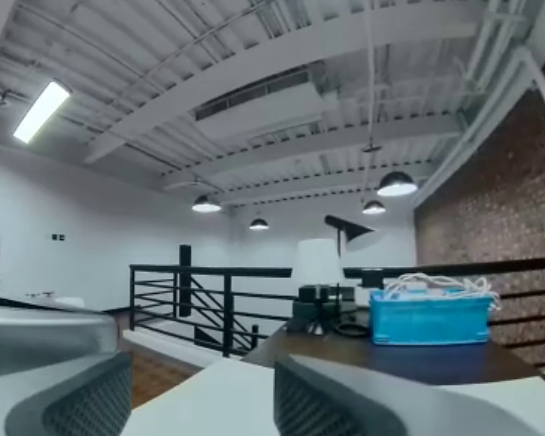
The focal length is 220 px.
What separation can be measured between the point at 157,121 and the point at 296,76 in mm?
1459

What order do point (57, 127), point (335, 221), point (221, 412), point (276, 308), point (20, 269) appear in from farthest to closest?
point (276, 308)
point (57, 127)
point (20, 269)
point (335, 221)
point (221, 412)

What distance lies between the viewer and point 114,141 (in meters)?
2.341

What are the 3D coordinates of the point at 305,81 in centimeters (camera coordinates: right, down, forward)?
(34.6, -122.1, 197.1)

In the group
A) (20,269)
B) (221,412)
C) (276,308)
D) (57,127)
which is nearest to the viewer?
(221,412)

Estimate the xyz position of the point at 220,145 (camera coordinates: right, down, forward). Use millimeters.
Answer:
(-752, -1117, 3331)

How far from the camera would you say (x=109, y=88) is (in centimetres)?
177.6

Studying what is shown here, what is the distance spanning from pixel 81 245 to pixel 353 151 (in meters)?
4.483

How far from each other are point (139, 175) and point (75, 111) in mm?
1739

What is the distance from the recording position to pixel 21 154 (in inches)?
66.39

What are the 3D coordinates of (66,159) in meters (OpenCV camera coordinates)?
(-2.774, -0.934, 2.261)

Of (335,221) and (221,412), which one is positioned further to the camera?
(335,221)

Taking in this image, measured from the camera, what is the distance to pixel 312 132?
3229 mm

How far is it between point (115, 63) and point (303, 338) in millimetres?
2496

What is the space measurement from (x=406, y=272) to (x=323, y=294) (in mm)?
671

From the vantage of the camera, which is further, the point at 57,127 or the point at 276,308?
the point at 276,308

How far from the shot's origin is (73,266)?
7.423ft

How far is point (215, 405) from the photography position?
0.316 meters

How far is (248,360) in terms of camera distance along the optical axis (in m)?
0.555

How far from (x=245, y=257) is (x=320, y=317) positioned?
4675 millimetres

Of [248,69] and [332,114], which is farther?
[332,114]

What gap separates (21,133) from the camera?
1248mm

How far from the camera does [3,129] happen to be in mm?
1435
